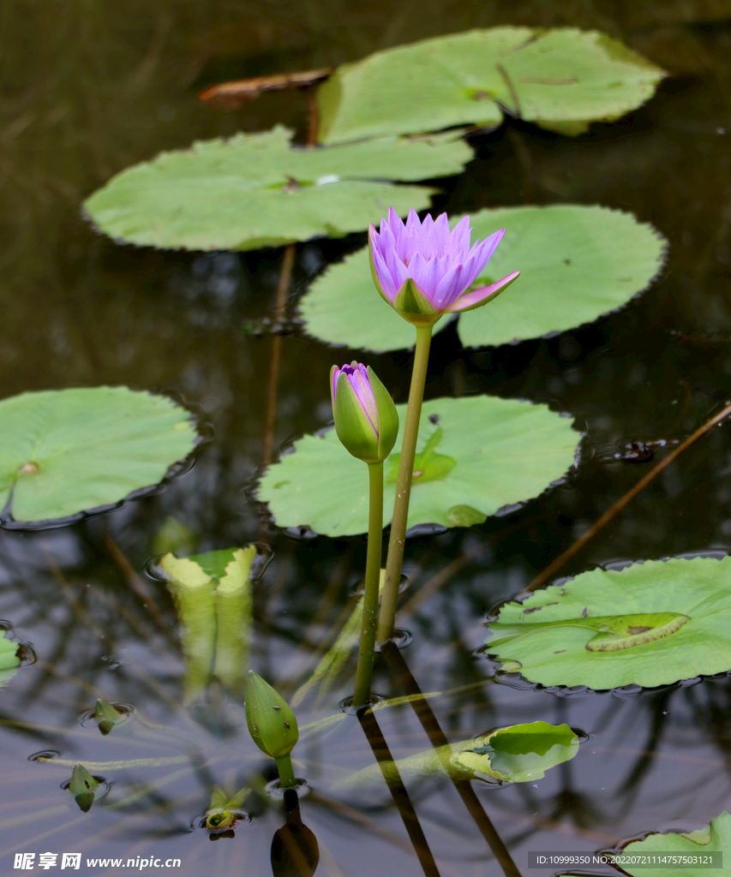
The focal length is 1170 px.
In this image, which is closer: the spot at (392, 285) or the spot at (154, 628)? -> the spot at (392, 285)
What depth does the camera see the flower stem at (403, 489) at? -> 29.1 inches
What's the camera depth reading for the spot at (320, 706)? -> 30.6 inches
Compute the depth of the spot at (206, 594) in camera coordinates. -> 33.3 inches
